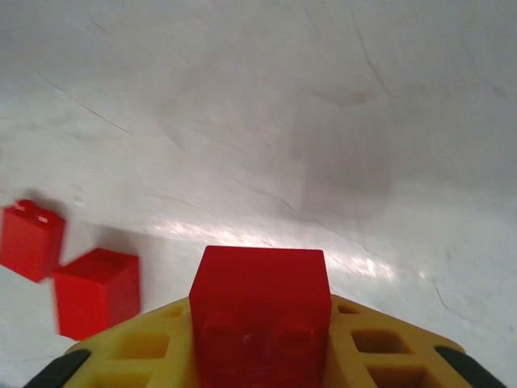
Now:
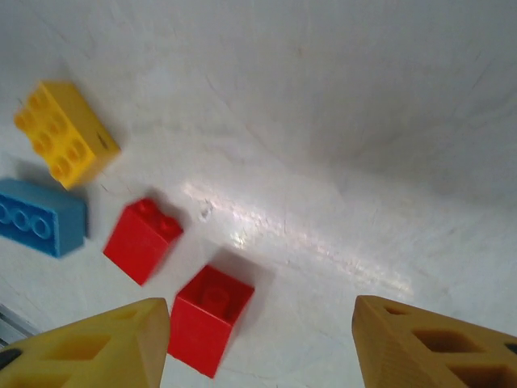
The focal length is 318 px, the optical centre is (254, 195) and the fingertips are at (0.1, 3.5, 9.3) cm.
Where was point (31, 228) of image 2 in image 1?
out of view
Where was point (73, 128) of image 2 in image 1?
out of view
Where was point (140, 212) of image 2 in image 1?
[18, 213]
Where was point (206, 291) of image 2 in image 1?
[88, 265]
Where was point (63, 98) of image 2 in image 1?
out of view
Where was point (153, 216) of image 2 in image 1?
[30, 212]
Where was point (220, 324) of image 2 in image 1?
[94, 287]
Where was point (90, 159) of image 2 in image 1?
out of view
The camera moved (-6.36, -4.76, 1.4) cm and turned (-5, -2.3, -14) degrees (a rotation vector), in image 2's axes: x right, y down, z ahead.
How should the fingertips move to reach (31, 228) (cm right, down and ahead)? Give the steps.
Same point in image 1: out of view, so can't triangulate
Depth ≈ 18.9 cm
Right of the camera ≈ -13.4 cm
Down from the camera ≈ 2.0 cm
From the fingertips = (right, down, depth) - fingertips = (-13.4, 2.0, 18.9) - (0.1, 3.5, 9.3) = (-13.5, -1.5, 9.6) cm
Between the fingers? no
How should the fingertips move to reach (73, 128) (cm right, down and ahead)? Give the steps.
Same point in image 1: out of view, so can't triangulate
Depth ≈ 16.0 cm
Right of the camera = (x - centre x) · depth / focal length = (73 - 254) · 16.0 / 318 = -9.1 cm
Down from the camera = (y - centre y) · depth / focal length = (128 - 195) · 16.0 / 318 = -3.4 cm
From the fingertips = (right, down, depth) - fingertips = (-9.1, -3.4, 16.0) - (0.1, 3.5, 9.3) = (-9.2, -6.9, 6.7) cm
Between the fingers? no
